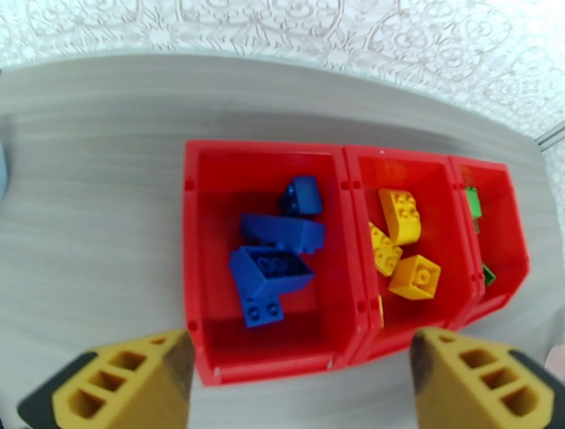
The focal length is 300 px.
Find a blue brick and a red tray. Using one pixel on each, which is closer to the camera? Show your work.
Blue brick: at (263, 272), depth ~ 20.1 cm
Red tray: at (232, 178), depth ~ 24.4 cm
Comparison: 20.1 < 24.4
Closer to the camera: blue brick
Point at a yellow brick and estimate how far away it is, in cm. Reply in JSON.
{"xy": [414, 279], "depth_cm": 25.5}
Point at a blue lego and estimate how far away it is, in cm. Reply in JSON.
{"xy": [301, 200], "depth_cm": 23.6}
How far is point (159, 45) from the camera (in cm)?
31.1
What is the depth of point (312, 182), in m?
0.243
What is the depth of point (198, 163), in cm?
19.2
